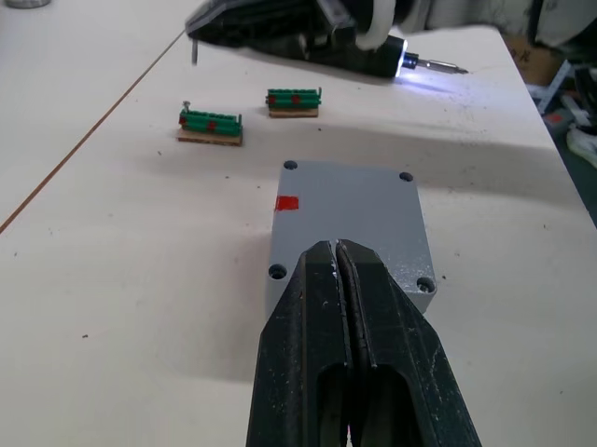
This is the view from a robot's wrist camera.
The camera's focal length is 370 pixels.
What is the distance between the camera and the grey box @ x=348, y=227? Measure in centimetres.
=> Depth: 16.9 cm.
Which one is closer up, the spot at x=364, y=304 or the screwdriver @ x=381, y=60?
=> Looks like the spot at x=364, y=304.
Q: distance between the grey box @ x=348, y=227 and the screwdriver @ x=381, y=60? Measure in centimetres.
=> About 26.3 cm, straight-line.
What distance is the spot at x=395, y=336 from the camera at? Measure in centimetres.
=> 6.1 cm or so.
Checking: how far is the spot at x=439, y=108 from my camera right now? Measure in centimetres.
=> It's roughly 35.5 cm from the lens.
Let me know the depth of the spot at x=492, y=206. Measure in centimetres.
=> The camera is 26.9 cm from the spot at x=492, y=206.
